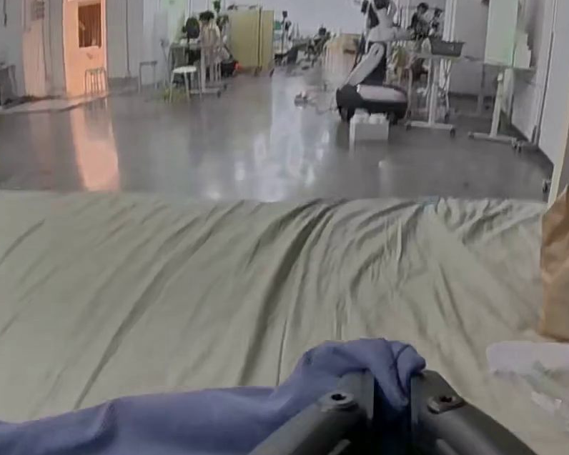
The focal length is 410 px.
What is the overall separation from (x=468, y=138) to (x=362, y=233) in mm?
3031

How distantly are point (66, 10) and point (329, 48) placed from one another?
4878 mm

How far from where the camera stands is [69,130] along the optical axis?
14.625 ft

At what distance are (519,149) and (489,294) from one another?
9.999ft

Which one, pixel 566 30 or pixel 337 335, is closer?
pixel 337 335

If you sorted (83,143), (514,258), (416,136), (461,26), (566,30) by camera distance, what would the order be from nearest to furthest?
(514,258) < (566,30) < (416,136) < (83,143) < (461,26)

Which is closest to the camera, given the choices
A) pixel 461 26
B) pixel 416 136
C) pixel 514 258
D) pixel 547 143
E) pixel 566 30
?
pixel 514 258

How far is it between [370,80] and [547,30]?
182.6 cm

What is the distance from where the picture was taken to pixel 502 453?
0.060 m

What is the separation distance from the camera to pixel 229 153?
10.539 ft

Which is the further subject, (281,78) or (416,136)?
(281,78)

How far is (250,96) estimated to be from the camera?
5.404 m

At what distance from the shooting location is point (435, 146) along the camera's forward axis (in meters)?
3.124

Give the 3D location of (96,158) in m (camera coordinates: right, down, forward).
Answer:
(-1.672, -0.561, 3.366)

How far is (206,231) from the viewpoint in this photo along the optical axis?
86.3cm

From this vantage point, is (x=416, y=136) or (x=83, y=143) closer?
(x=416, y=136)

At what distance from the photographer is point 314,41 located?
259.80 inches

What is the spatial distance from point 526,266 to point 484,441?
704 millimetres

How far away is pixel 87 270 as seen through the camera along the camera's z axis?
74.3 centimetres

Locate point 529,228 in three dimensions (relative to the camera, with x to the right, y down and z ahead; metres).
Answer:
(0.527, 0.008, 0.769)

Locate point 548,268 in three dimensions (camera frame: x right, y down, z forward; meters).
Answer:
(0.377, 0.065, 0.499)

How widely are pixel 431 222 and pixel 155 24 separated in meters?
6.953

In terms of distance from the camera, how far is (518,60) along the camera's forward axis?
2.899 metres
